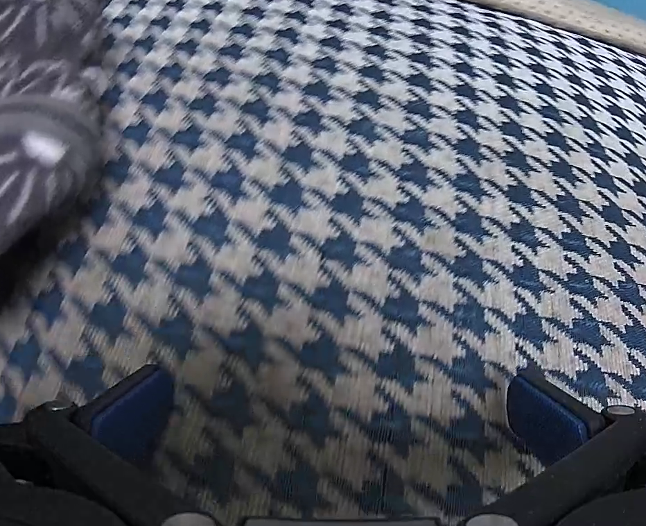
<question>Depth of the spot at (583, 497) from the viewer? (in mm)</question>
<answer>about 62 millimeters</answer>
<question>Find the distance between the spot at (614, 21) and the spot at (353, 193). (in mm)</question>
<answer>about 283 millimeters</answer>
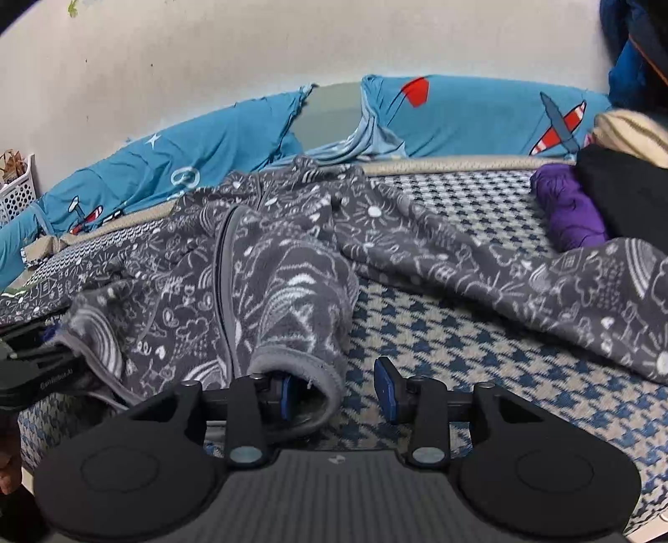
<question>Depth of the spot at (416, 100) from the viewer? (in mm)</question>
<answer>about 467 millimeters</answer>
<question>Find the distance between the spot at (168, 96) and the spot at (416, 100). (in mm)</question>
<answer>about 543 millimeters</answer>
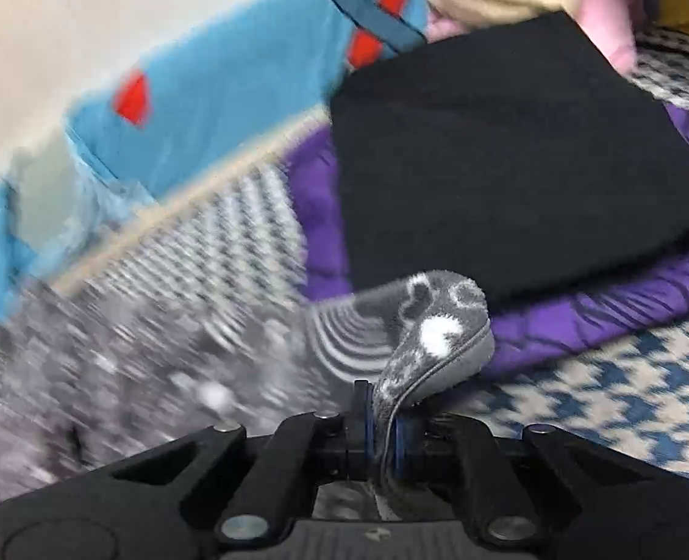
<question>Depth of the spot at (378, 244) from the viewer? (in mm)</question>
<answer>about 243 millimeters</answer>
<question>Find the distance between the spot at (246, 133) and the spot at (169, 115). (in mm)</question>
<answer>about 102 millimeters</answer>
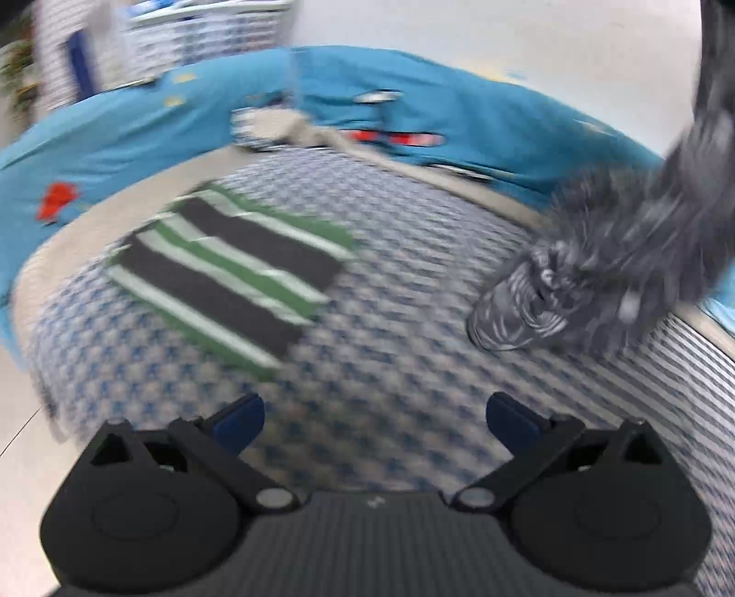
<question>Depth of the spot at (614, 379) from the viewer? (in mm)</question>
<answer>about 277 millimeters</answer>
<question>Find the distance between the spot at (364, 56) and the spot at (97, 263). (in mm)</question>
<answer>about 482 millimeters</answer>
